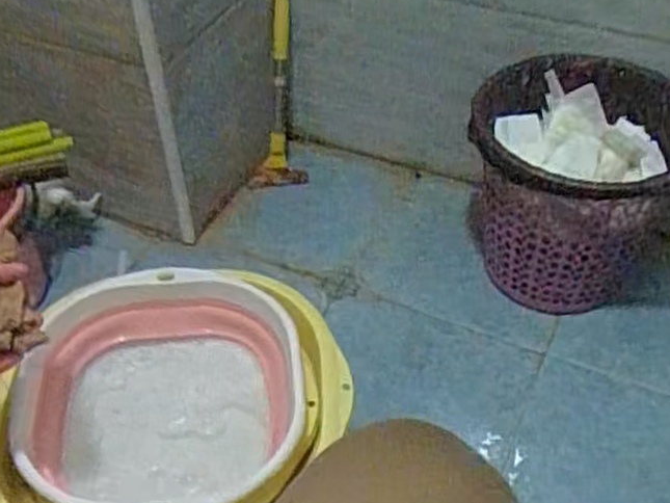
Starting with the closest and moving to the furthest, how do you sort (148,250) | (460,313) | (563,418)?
(563,418)
(460,313)
(148,250)

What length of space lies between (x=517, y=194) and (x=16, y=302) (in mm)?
604

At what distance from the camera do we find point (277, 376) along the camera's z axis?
0.824 metres

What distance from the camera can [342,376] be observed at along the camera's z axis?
0.766 metres

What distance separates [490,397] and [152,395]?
1.383 feet

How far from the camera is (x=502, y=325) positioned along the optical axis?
1.064 m

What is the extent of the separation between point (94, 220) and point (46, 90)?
20.9cm

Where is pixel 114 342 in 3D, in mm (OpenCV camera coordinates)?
(-244, 101, 863)

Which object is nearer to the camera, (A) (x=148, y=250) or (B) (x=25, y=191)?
(B) (x=25, y=191)

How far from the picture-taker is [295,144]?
1.343m

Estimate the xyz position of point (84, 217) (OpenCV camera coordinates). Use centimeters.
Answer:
(-38.3, -5.1, 119.9)

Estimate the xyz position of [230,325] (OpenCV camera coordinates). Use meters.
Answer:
(-0.115, 0.081, 0.853)

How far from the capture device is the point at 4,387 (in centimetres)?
71.0

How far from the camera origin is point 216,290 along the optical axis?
850mm

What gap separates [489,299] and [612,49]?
381mm

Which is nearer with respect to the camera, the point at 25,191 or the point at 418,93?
the point at 25,191

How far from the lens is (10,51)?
1.068 m

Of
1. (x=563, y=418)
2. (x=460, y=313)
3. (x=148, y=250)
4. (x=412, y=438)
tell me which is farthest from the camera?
(x=148, y=250)

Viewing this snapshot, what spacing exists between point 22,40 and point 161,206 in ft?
0.936

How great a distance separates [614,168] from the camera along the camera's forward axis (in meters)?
0.989

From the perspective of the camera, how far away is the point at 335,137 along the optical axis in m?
1.371

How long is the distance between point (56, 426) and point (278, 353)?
0.760ft

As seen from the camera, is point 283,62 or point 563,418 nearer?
point 563,418
